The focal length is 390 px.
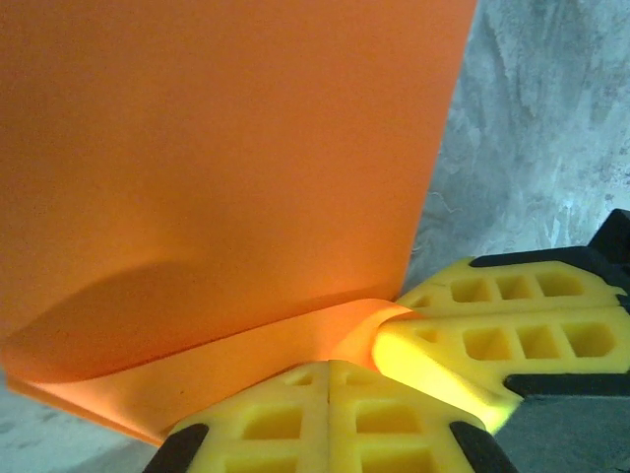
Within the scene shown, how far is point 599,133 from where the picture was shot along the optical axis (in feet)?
1.040

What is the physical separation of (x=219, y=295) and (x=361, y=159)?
45 mm

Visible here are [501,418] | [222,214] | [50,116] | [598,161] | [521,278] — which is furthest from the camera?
[598,161]

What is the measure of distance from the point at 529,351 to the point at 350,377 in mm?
51

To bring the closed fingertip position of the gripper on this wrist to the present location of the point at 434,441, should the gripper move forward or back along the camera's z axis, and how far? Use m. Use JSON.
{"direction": "back", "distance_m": 0.035}

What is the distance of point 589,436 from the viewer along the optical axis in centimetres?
8.7

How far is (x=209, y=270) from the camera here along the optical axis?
6.6 centimetres

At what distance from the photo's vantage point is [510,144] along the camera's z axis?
0.542 feet

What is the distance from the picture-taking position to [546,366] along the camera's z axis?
88 mm

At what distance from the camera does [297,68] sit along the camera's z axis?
69 millimetres

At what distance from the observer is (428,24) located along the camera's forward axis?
0.313ft

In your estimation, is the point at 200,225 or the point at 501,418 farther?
the point at 501,418

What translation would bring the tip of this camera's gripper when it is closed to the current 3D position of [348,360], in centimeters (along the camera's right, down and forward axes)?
(0.7, -0.1, 1.3)

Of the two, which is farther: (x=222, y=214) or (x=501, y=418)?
(x=501, y=418)

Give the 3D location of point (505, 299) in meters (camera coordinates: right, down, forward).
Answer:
(0.057, 0.019, 0.117)

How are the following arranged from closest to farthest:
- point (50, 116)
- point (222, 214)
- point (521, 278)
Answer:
point (50, 116) → point (222, 214) → point (521, 278)

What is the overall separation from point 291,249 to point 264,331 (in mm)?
18

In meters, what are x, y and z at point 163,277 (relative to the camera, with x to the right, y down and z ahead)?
(-0.024, 0.006, 0.060)

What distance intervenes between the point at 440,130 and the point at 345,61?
4.9 cm

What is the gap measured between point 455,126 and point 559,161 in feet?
0.516

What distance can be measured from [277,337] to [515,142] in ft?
0.469

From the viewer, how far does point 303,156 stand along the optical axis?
0.076m

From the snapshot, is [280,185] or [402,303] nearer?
[280,185]

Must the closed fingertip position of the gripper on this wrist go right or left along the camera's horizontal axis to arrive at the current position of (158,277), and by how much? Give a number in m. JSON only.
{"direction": "left", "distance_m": 0.026}

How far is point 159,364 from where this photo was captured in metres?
0.063

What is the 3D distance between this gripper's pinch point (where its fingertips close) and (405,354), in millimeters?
24

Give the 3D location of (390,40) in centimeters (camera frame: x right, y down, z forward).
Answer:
(1.6, -4.4, 8.6)
